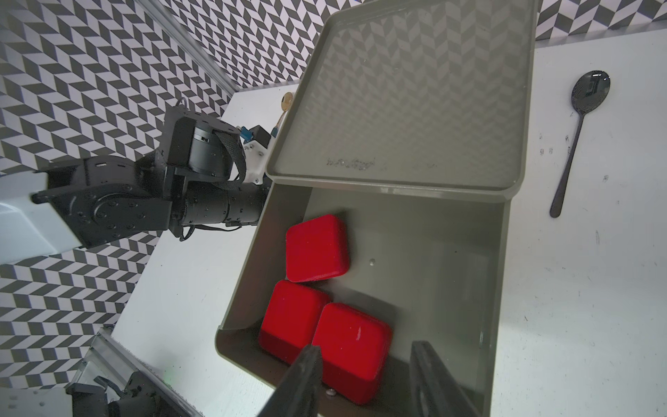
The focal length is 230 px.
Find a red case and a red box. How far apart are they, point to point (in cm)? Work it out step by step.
Red case: pixel (297, 303), depth ≈ 20.2 cm
Red box: pixel (318, 256), depth ≈ 20.9 cm
Difference in the image plane ≈ 4.0 cm
Depth difference = 20.9 − 20.2 = 0.7 cm
Total distance = √(difference in the image plane² + depth difference²) = √(4.0² + 0.7²) = 4.1 cm
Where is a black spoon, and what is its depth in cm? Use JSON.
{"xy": [591, 87], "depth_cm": 31.2}
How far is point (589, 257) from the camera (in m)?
0.270
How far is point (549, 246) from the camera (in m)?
0.288
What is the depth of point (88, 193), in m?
0.201
